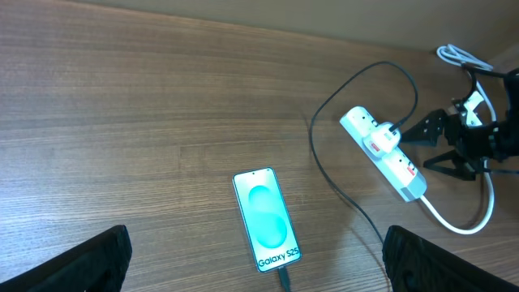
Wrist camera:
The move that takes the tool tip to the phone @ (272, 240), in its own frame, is 19 mm right, 221 mm down and 215 mm forward.
